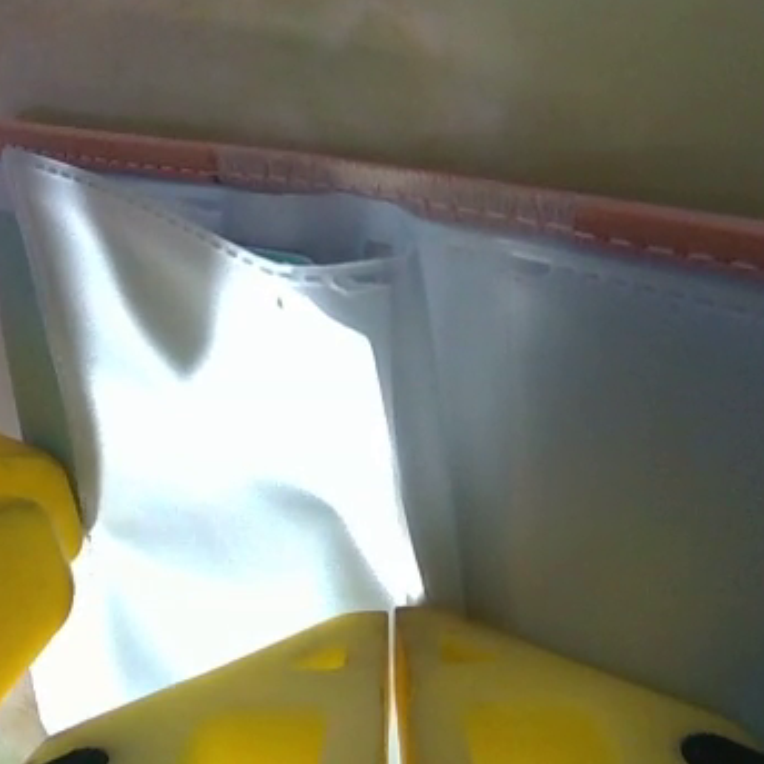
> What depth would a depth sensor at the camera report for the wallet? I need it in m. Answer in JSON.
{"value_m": 0.067}
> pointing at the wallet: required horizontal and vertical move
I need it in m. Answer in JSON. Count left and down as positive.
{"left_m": -0.028, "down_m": -0.033}
